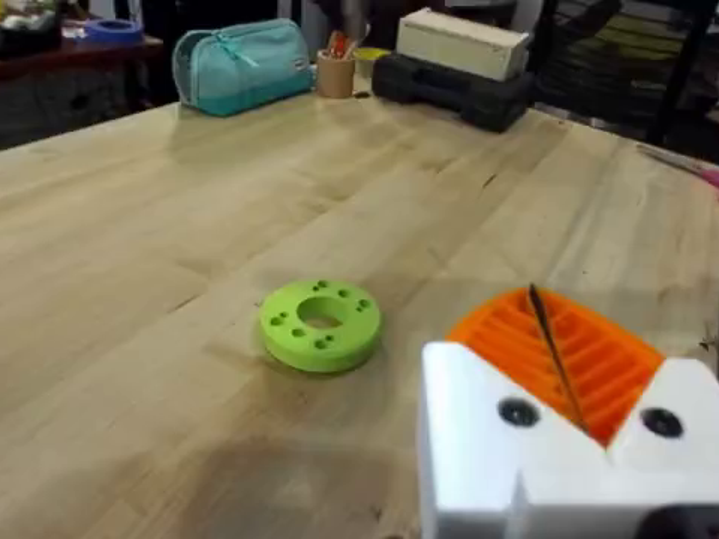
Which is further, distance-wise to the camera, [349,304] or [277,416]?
[349,304]

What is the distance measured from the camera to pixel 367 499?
310 mm

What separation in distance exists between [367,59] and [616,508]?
1.042 metres

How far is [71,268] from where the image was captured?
454 millimetres

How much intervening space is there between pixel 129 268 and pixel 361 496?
27.4 centimetres

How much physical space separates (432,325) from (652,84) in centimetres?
137.1

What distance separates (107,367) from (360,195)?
1.071ft

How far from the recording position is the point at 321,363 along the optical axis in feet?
1.238

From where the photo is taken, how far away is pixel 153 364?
380 mm

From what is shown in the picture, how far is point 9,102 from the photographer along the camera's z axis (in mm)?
2149

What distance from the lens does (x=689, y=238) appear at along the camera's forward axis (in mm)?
612

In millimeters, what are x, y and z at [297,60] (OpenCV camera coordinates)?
(-92, -314, 831)

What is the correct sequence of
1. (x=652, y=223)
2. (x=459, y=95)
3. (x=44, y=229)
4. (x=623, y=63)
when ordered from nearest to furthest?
(x=44, y=229) → (x=652, y=223) → (x=459, y=95) → (x=623, y=63)

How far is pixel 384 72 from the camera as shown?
0.882m

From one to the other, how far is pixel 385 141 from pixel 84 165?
363 millimetres

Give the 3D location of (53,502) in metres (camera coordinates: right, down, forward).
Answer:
(-0.159, 0.122, 0.296)

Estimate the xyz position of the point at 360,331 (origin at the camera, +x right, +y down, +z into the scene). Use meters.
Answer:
(0.001, 0.045, 0.397)

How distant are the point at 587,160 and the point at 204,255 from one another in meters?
0.571

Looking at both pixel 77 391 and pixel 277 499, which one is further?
pixel 77 391

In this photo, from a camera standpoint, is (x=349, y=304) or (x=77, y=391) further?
(x=349, y=304)

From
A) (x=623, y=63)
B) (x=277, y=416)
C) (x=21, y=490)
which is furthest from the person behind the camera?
(x=623, y=63)

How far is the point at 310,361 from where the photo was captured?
377 millimetres

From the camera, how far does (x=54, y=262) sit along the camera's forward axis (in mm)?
459
